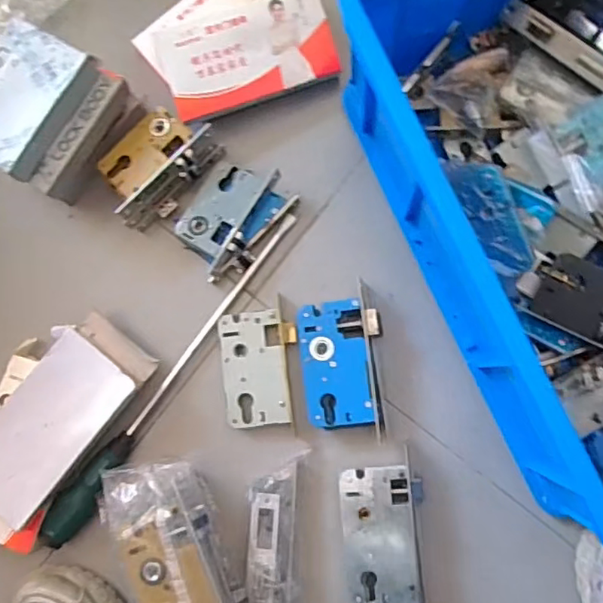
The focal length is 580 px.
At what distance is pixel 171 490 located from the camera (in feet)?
1.662

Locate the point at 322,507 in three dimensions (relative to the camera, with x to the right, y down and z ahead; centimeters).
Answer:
(2.1, 20.0, 55.7)

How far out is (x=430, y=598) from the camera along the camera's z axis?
1.779 ft

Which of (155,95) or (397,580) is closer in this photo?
(397,580)

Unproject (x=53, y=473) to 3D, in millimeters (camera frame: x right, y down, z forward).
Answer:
(-226, 157, 528)

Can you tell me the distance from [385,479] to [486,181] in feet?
0.926

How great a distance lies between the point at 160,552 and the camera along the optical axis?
500mm

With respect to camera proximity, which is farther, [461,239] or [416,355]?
[416,355]

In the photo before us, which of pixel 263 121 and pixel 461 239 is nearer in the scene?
pixel 461 239

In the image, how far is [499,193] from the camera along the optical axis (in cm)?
49.4

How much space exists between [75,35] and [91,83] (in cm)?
10.7

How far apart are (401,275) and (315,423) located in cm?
17.2

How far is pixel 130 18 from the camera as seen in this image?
0.656 m

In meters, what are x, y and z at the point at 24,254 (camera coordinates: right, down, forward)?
(-0.533, -0.090, 1.117)

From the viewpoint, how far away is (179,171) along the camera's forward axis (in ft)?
1.896

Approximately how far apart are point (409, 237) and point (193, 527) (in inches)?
13.34

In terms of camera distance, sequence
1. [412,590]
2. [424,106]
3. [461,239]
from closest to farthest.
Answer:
[461,239] < [412,590] < [424,106]

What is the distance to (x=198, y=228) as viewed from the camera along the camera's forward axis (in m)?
0.577

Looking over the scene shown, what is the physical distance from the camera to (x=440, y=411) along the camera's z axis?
57.0 cm

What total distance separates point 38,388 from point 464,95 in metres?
0.491

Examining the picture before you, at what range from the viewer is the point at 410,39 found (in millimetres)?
544

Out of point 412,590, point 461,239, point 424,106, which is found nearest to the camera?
point 461,239

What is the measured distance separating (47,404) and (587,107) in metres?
0.570
